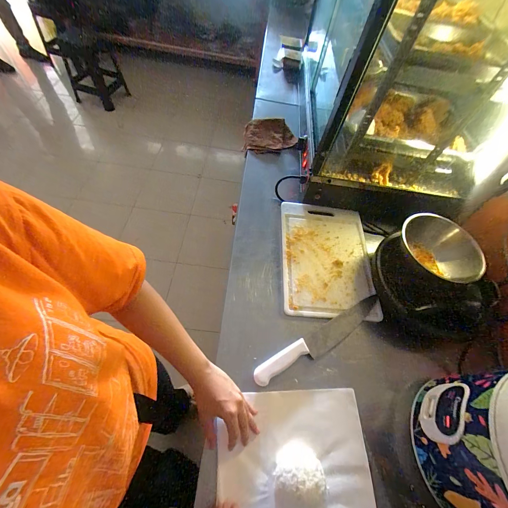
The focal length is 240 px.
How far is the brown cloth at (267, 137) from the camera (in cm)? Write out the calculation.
Edge pixels: (243, 138), (298, 139)
True size ≈ 20.9 cm
Size in the image = √((298 - 243)² + (139 - 138)²) = 55 px
Distance from the camera = focal length × true size / size in the image = 240 × 20.9 / 55 = 91.2 cm
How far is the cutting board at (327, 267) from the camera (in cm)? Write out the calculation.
Edge pixels: (327, 207), (327, 319)
True size ≈ 30.2 cm
Size in the image = 319 - 207 = 112 px
Distance from the camera = focal length × true size / size in the image = 240 × 30.2 / 112 = 64.7 cm
